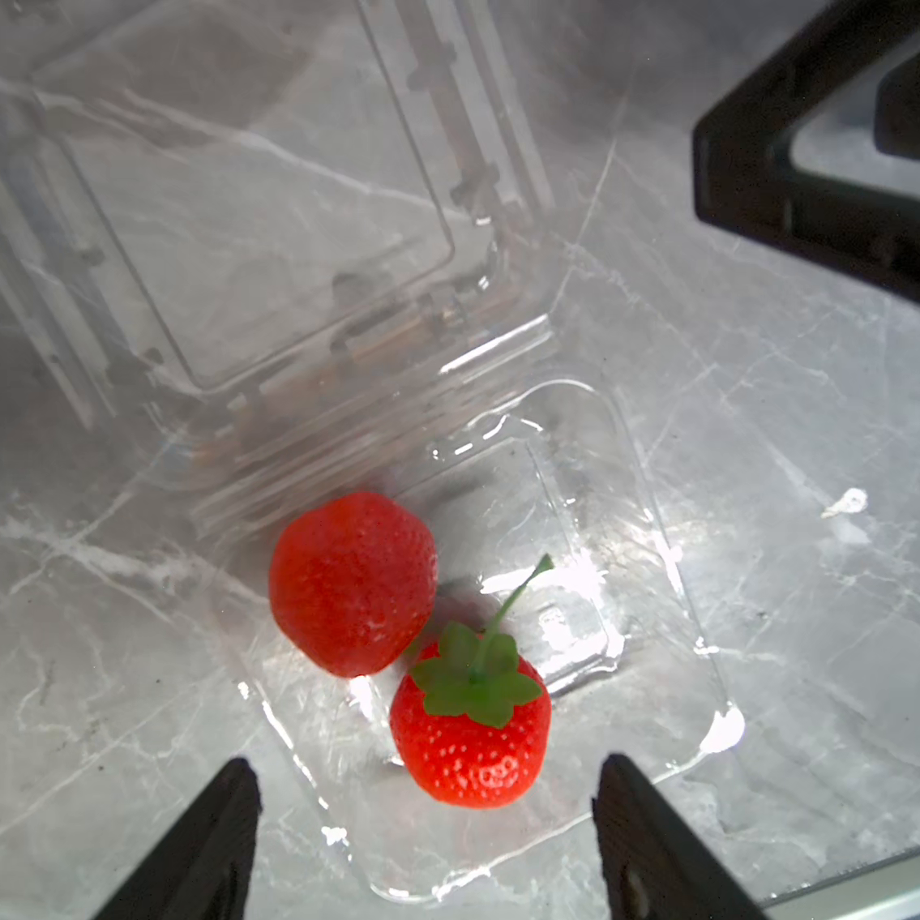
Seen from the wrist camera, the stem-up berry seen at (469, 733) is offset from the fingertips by 0.008 m right.
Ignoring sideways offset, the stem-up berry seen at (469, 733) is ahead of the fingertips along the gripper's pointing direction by 0.023 m.
